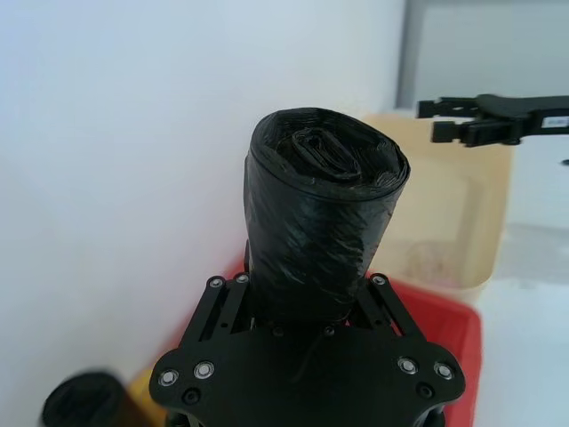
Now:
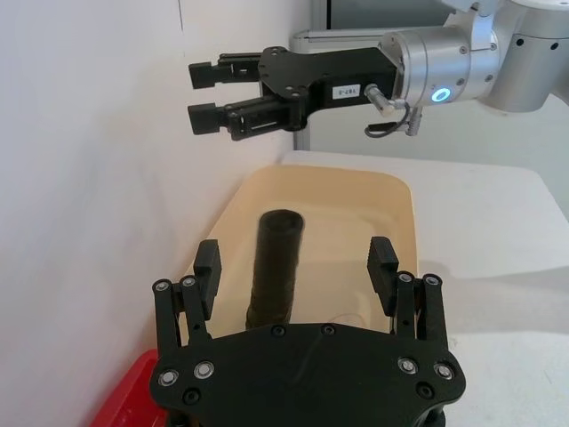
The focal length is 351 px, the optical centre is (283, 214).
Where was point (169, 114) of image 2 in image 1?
[296, 62]
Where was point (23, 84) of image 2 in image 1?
[214, 31]
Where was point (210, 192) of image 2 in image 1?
hidden
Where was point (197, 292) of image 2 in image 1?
on the gripper
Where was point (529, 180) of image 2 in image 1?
out of view
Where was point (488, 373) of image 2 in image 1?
[564, 318]
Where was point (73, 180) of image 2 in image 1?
[231, 105]
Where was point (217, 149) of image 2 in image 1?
[328, 98]
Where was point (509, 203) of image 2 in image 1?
out of view
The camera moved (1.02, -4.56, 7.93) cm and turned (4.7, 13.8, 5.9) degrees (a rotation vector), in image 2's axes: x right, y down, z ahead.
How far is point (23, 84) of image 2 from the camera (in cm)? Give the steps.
In image 1: (214, 31)
Lens distortion: small
Corrected for the turn = (214, 31) rotated by (-4.7, -13.8, -5.9) degrees = (106, 65)
Parallax in x = 106 - 23 = 83 px
Pixels from centre = 106 - 283 = -177 px
Depth = (focal length * move right - pixels from centre * move ahead) / parallax = (351 * 1.02 - (-177) * 7.93) / 83 = (358.02 - (-1403.61)) / 83 = 1761.63 / 83 = 21.2 cm
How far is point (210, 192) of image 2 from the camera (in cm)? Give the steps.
In image 1: hidden, so can't triangulate
Depth: about 46.9 cm
